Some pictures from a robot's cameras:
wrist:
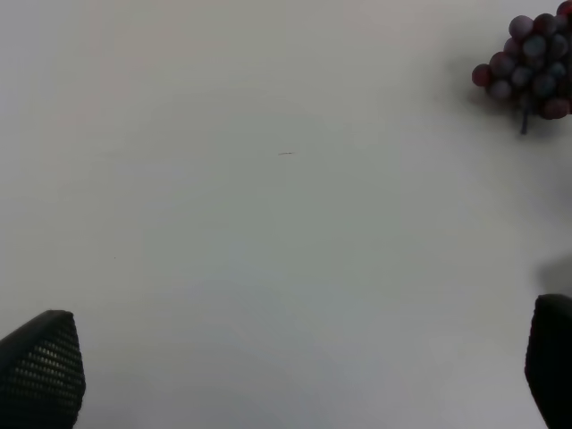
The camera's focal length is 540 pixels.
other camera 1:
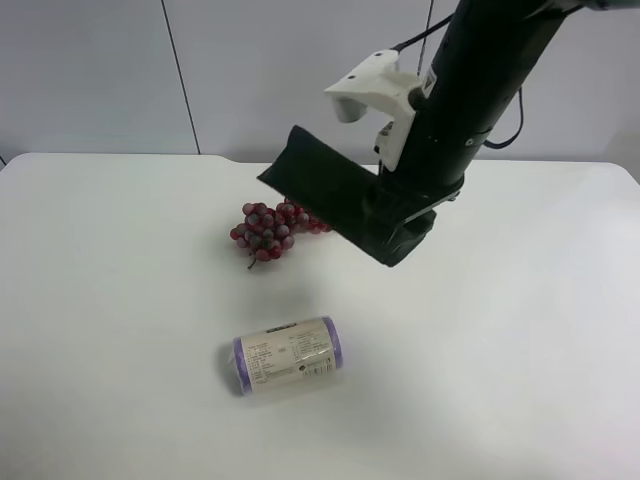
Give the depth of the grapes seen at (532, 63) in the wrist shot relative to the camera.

44.4 centimetres

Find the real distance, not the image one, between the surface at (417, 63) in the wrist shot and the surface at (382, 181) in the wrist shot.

14.3 centimetres

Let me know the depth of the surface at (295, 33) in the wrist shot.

52.4 centimetres

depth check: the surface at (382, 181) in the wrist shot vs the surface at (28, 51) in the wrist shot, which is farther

the surface at (28, 51) in the wrist shot

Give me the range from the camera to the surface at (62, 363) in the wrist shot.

11.1 centimetres

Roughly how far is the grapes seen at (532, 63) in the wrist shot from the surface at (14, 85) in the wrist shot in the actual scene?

43.7 centimetres

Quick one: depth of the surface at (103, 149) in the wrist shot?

44.4 centimetres

